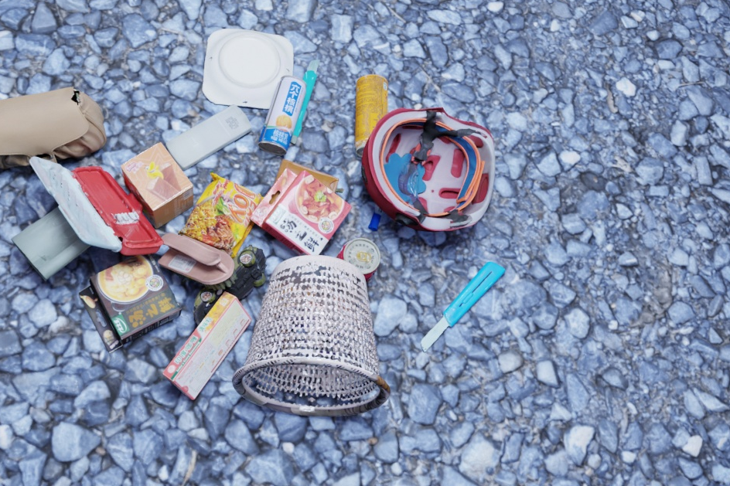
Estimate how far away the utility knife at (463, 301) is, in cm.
120.0
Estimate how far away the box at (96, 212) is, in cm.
108.9
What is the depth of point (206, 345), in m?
1.075
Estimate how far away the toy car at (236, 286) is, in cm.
113.1
